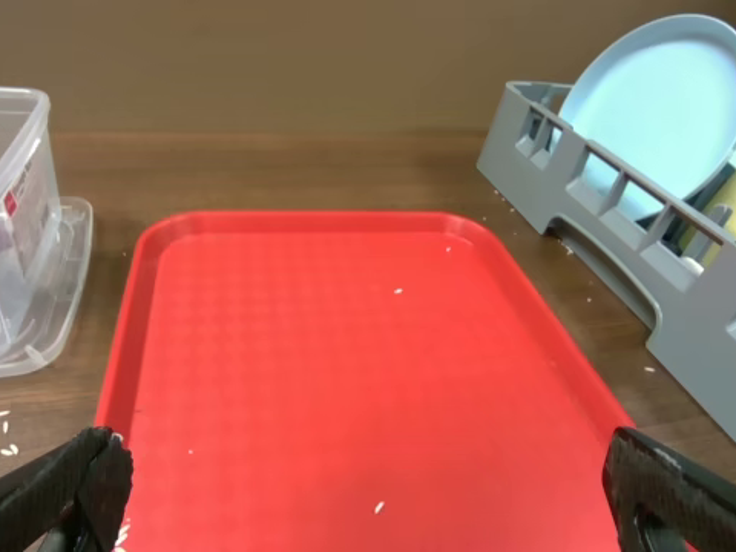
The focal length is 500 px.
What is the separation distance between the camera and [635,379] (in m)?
0.352

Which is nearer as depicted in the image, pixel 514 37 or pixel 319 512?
pixel 319 512

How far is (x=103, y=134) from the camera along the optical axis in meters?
0.546

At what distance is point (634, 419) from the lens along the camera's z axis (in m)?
0.323

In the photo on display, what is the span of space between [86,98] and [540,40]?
1.797 feet

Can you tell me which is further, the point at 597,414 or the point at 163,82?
the point at 163,82

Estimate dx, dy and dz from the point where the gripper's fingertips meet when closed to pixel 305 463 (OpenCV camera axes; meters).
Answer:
(-0.032, 0.066, 0.168)

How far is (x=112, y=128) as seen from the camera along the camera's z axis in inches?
21.75

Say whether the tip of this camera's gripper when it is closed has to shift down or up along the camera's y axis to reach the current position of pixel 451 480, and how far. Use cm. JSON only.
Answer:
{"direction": "down", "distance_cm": 7.6}

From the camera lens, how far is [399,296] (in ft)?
1.257

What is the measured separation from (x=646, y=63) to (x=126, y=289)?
48.3 centimetres

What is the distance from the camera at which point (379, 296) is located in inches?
14.96

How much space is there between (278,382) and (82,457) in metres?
0.225

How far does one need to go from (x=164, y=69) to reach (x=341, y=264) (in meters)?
0.317

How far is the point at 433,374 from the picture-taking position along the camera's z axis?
32.5 centimetres

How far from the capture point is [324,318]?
0.353 meters

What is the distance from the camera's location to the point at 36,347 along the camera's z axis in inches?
11.56

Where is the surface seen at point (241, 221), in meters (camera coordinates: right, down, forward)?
(-0.107, -0.046, 0.421)

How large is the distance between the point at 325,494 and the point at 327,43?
0.492 m

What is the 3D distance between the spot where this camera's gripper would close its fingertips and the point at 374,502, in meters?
0.176

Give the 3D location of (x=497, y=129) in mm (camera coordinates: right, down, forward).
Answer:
(147, -166, 562)

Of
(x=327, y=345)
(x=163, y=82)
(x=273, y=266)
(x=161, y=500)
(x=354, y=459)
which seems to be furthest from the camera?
(x=163, y=82)

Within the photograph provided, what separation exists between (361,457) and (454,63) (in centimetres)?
52.3

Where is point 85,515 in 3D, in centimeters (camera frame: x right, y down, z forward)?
(-4.7, 4.0, 8.2)

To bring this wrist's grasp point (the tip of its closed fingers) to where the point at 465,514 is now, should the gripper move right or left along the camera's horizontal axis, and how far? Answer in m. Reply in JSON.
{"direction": "right", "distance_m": 0.051}

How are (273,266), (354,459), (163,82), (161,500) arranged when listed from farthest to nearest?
(163,82) > (273,266) > (354,459) > (161,500)

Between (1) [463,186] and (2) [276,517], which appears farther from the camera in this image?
(1) [463,186]
